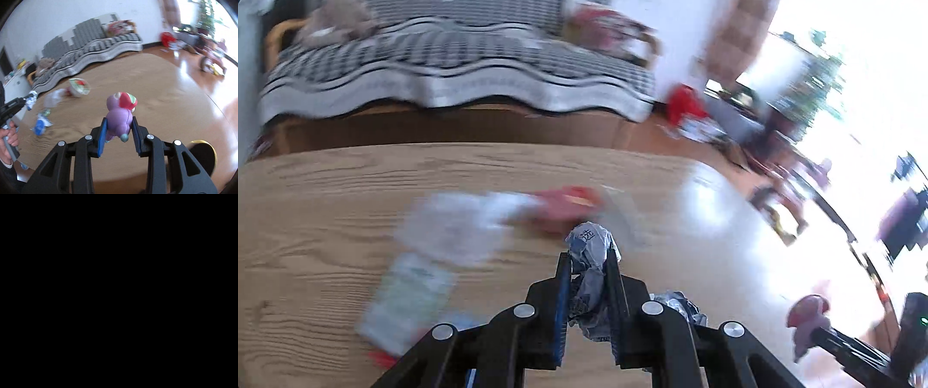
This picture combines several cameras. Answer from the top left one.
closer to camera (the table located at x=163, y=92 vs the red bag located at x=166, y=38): the table
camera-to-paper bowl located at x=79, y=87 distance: 325 mm
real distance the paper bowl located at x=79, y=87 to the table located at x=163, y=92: 300 mm
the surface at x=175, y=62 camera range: 1139 mm
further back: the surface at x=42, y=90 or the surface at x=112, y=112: the surface at x=42, y=90
